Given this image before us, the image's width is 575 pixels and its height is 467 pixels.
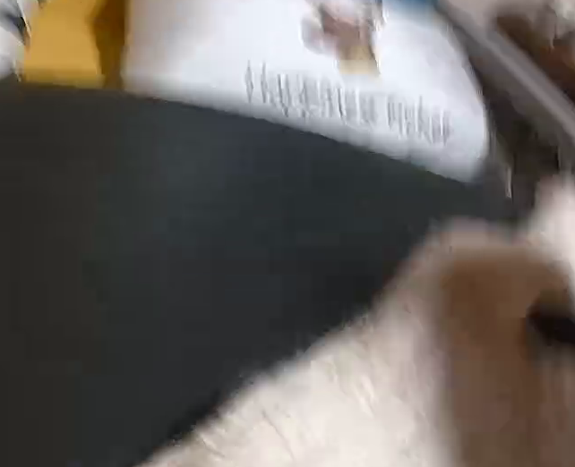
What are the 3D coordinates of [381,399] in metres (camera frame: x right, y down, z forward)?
(0.030, 0.051, 0.167)

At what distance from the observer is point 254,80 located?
23.78 inches

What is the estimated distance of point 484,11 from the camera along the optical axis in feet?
3.927

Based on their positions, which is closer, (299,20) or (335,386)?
(335,386)

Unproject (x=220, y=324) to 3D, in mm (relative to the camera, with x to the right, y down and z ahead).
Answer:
(-21, 28, 169)

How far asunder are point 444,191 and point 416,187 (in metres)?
0.023

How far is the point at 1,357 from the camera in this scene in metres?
0.135

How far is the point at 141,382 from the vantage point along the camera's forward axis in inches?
5.66

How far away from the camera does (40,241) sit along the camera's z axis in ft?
0.561

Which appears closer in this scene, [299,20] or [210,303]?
[210,303]

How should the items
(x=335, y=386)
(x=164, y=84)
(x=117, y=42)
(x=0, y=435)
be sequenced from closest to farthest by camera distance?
(x=0, y=435) < (x=335, y=386) < (x=164, y=84) < (x=117, y=42)

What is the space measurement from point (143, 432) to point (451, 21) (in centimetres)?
89.4

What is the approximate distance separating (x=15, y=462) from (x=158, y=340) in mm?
56

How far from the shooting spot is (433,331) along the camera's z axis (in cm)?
19.7

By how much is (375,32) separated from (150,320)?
0.637 meters

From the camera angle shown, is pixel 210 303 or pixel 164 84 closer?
pixel 210 303

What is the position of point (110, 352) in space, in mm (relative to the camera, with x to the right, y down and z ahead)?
(-50, 33, 148)

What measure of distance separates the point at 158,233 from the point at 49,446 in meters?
0.090

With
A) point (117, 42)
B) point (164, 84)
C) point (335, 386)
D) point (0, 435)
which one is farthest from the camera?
point (117, 42)

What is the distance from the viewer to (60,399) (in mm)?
131

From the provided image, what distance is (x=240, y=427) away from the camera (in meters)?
0.142

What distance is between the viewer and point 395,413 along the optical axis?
165 mm

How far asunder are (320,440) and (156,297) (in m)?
0.068
